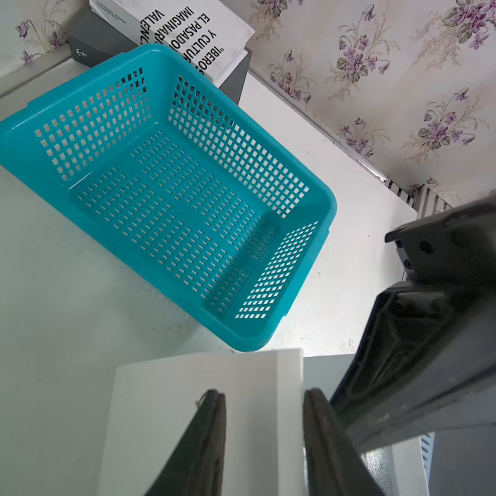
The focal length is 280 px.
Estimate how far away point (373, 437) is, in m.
0.101
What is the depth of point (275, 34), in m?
0.629
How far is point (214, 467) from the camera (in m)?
0.077
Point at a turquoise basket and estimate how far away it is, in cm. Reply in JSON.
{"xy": [132, 147], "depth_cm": 43.9}
